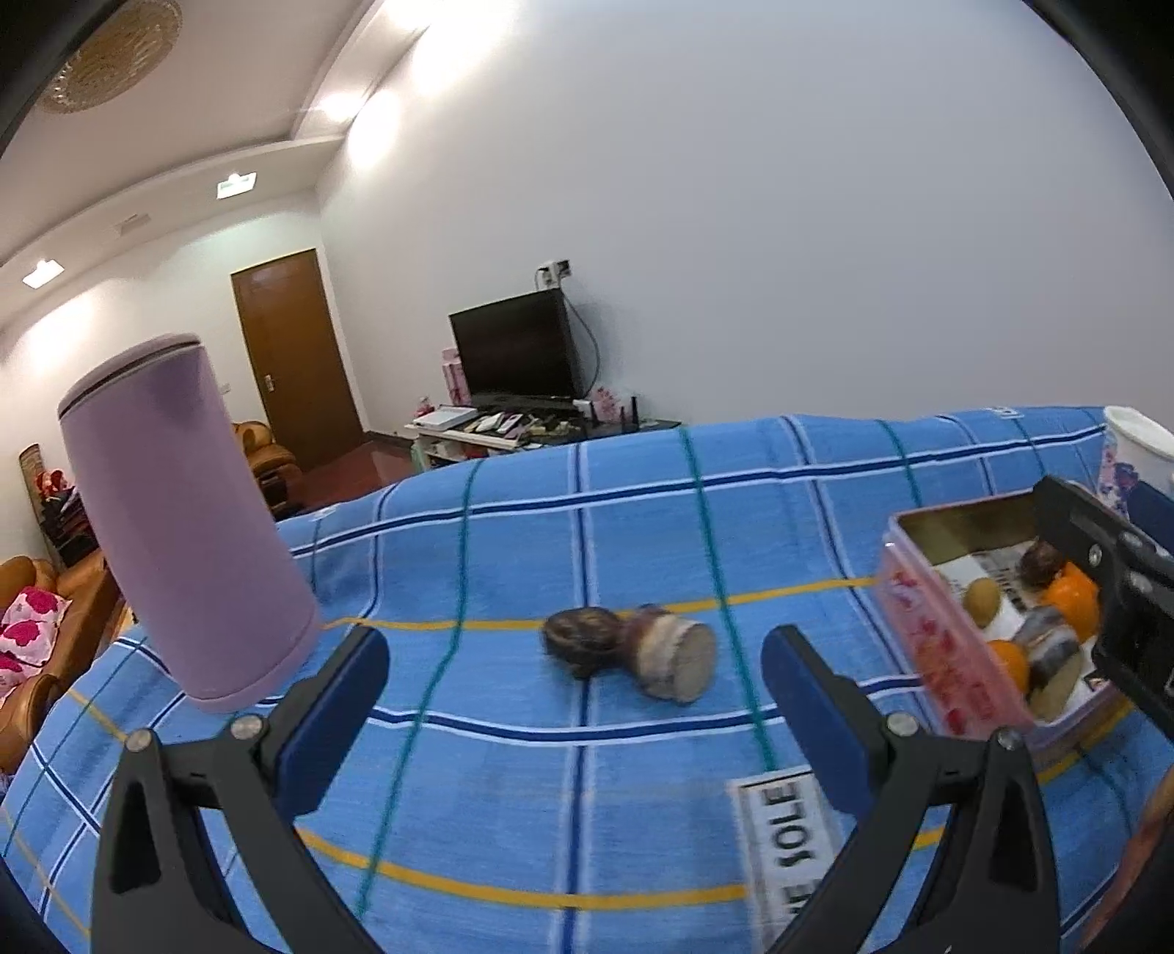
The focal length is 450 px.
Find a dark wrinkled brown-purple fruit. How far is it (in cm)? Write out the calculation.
Pixel: (580, 637)
Opposite edges: (579, 607), (589, 676)
Apparent span = √((589 - 579)² + (676 - 607)²) = 70 px
Real span ≈ 3.5 cm
Distance from the camera = focal length · real span / apparent span = 450 · 3.5 / 70 = 22.5 cm
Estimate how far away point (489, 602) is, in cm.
27.0
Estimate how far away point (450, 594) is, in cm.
28.0
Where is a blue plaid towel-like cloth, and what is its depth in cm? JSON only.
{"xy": [564, 816], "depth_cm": 14.4}
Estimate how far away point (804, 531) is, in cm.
25.5
